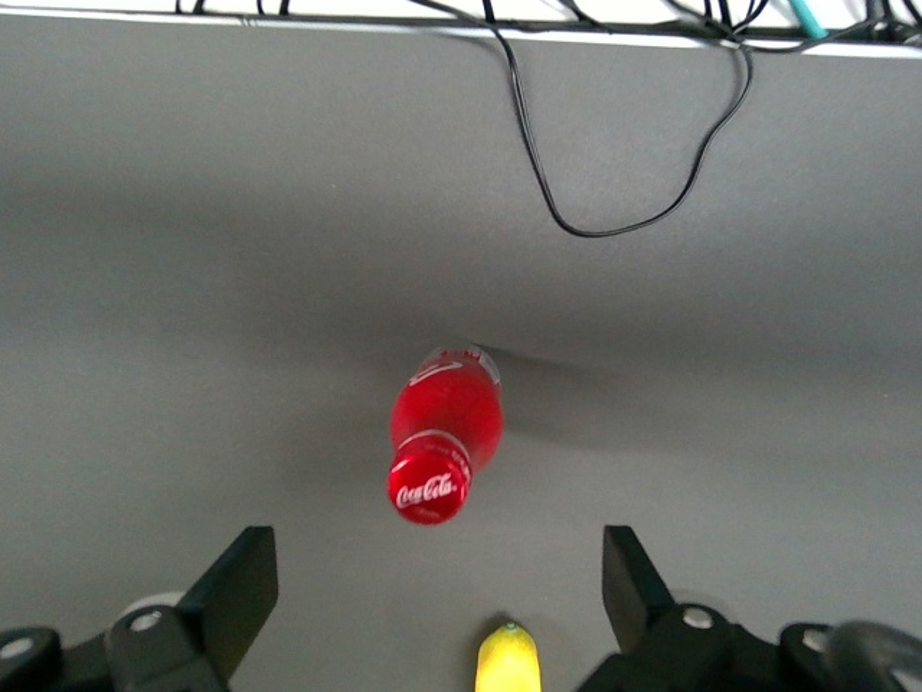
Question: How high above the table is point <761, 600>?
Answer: 0 mm

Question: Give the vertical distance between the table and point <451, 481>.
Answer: 180 mm

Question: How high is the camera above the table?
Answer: 354 mm

